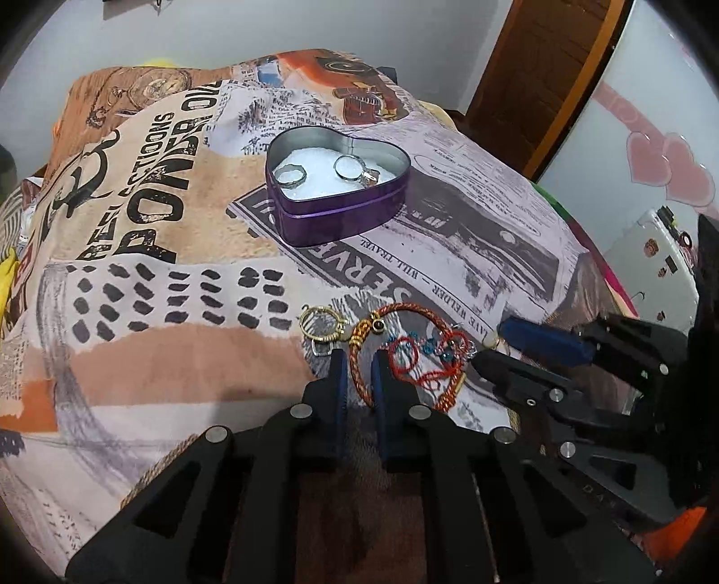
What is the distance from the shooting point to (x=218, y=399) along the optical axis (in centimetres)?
8.2

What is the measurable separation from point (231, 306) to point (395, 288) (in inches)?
3.37

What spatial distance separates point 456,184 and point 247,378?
21.2 centimetres

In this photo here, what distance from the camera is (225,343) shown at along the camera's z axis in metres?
0.10

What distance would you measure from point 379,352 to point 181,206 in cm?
15.5

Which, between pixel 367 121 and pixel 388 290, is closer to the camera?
pixel 388 290

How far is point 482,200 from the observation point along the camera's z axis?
0.21 meters

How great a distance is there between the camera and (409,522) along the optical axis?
0.240 feet

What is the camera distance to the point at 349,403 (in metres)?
0.11

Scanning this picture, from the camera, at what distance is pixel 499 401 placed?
0.12m

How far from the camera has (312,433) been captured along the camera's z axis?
7.2cm

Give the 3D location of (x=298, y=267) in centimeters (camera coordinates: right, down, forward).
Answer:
(-3.4, -1.2, 15.1)

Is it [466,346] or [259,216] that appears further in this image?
[259,216]

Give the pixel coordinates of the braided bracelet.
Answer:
(359,373)

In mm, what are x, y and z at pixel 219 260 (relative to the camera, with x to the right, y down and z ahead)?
(-79, -17, 140)

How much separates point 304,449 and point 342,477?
0.03 m

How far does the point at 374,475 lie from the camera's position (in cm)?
8.5

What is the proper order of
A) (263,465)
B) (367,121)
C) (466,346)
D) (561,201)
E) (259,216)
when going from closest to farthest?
1. (263,465)
2. (466,346)
3. (259,216)
4. (367,121)
5. (561,201)
